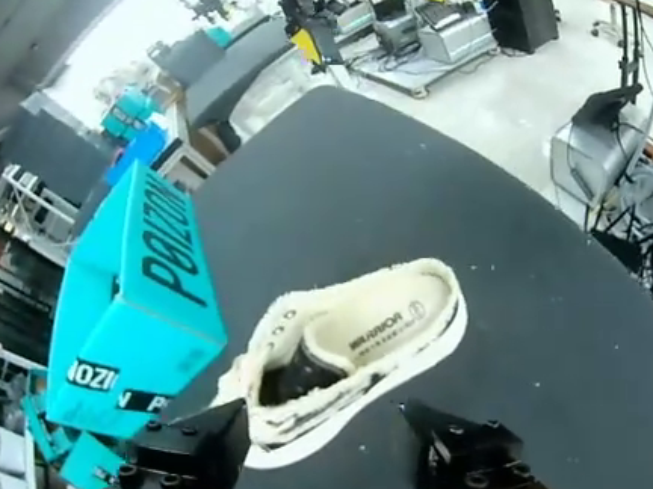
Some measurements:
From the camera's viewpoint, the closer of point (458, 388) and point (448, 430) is point (448, 430).
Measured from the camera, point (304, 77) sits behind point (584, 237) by 2262 millimeters.
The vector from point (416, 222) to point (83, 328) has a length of 592 millimeters.
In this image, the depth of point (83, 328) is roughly 460 millimeters.
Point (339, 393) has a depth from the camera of 176 millimeters.
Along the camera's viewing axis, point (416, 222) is 325 millimeters out.
